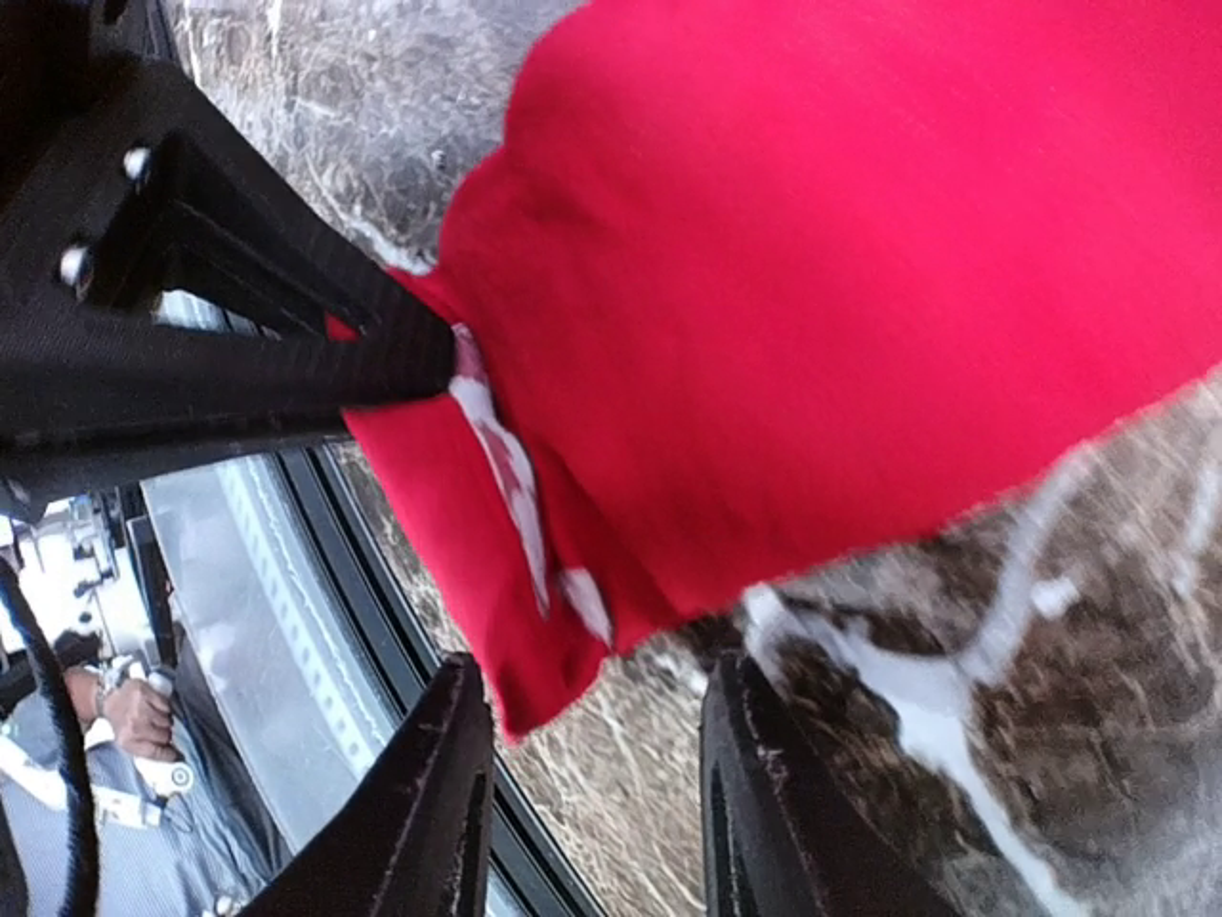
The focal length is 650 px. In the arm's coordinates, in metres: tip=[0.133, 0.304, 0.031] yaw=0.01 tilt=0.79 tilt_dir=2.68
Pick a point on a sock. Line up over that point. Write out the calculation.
Sock: at (860, 287)
Spot straight below the gripper: (702, 626)
Error right in the picture ≈ 0.021 m
Error up in the picture ≈ 0.051 m
Picture right, in the arm's axes = (cos(yaw), sin(yaw)) = (cos(0.01), sin(0.01)) = (1.000, 0.010)
Picture up, in the arm's axes = (-sin(yaw), cos(yaw)) = (-0.010, 1.000)
Move = error right * picture right + error up * picture up = 0.021 * (1.000, 0.010) + 0.051 * (-0.010, 1.000) = (0.020, 0.051) m
Target = tip + move = (0.133, 0.304) + (0.020, 0.051) = (0.153, 0.355) m
Distance to move = sqrt(0.020^2 + 0.051^2) = 0.055 m
Lined up to begin with (within 0.02 m)? 0.055 >= 0.02, so no
